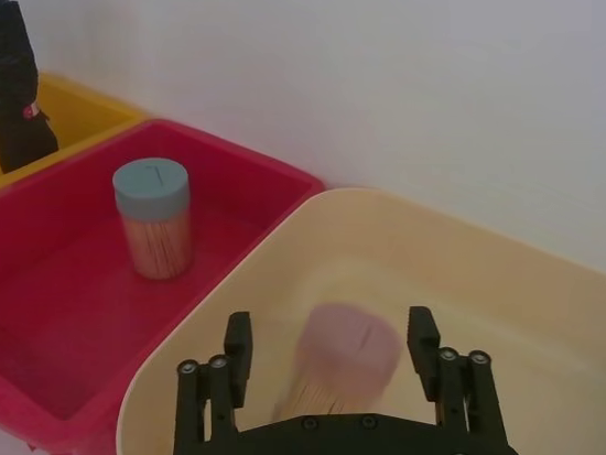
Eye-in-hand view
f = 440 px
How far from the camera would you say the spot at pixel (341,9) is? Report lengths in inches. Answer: 11.0 inches
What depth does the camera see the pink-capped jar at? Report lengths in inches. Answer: 11.5 inches
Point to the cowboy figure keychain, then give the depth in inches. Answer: no cowboy figure keychain in view
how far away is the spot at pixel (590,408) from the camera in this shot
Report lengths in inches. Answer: 11.4 inches
